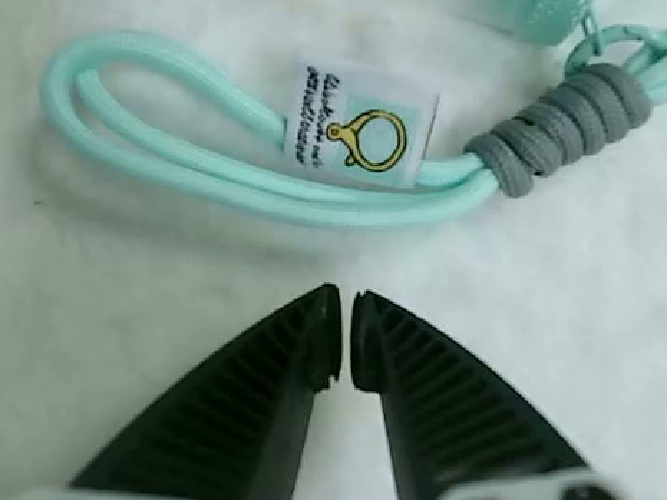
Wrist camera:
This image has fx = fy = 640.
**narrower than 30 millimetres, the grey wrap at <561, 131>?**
yes

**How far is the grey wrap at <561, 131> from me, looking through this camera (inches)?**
5.6 inches

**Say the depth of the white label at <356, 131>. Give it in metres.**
0.144 metres

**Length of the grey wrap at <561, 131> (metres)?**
0.036 metres

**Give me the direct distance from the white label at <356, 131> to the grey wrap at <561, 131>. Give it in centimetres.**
4.5 centimetres

